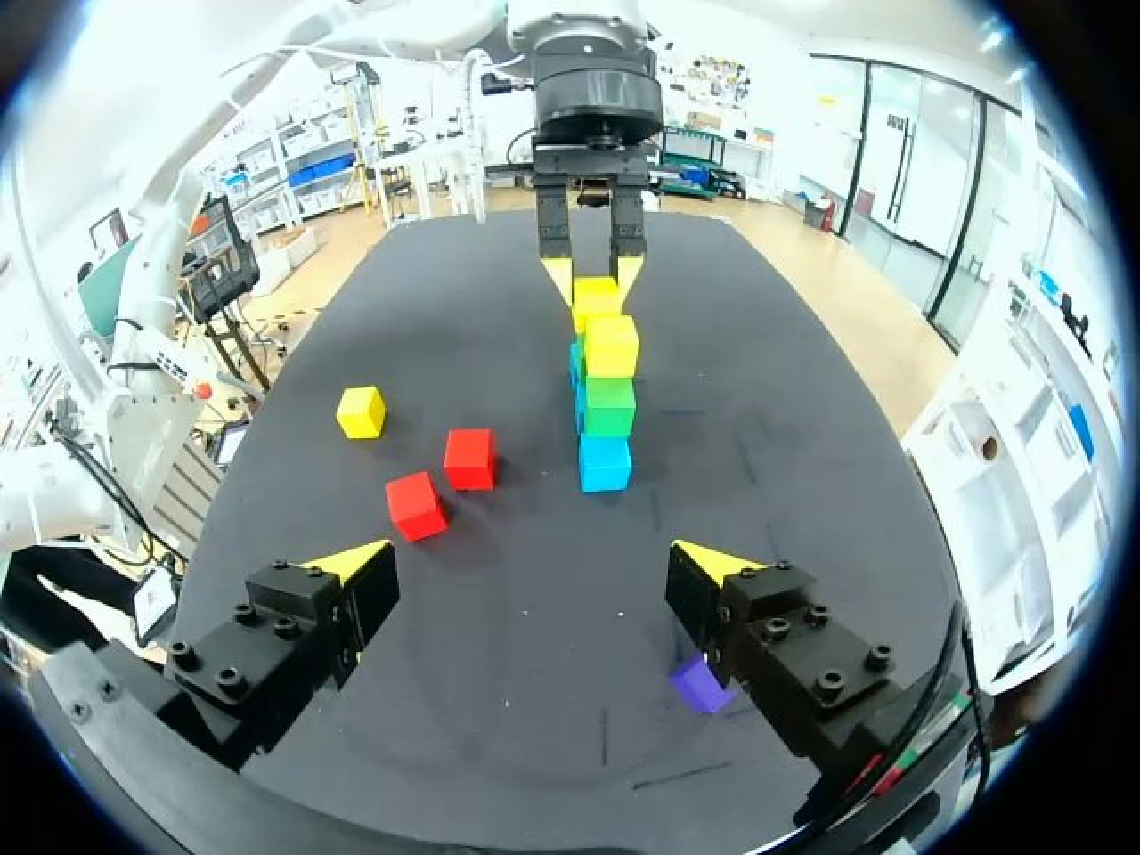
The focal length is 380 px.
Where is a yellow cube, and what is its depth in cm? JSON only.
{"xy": [362, 408], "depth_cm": 27.2}
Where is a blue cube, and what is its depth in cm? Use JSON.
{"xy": [602, 455], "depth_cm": 23.8}
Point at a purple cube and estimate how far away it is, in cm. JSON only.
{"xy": [695, 681], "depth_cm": 14.1}
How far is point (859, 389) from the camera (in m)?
0.31
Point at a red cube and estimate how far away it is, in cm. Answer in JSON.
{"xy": [469, 458], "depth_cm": 24.0}
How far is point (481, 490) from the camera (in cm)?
25.8
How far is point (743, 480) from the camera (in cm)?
25.4
